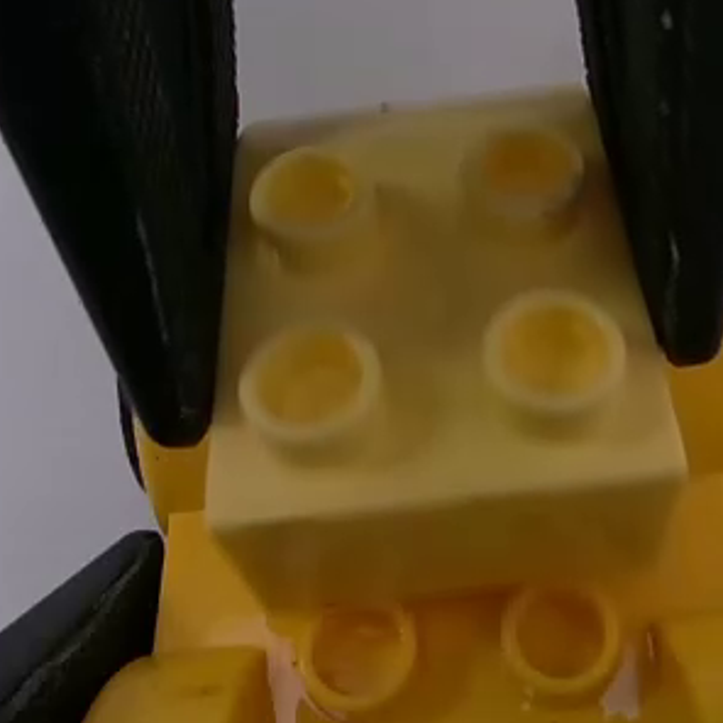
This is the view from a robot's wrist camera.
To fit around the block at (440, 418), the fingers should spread 34 mm.
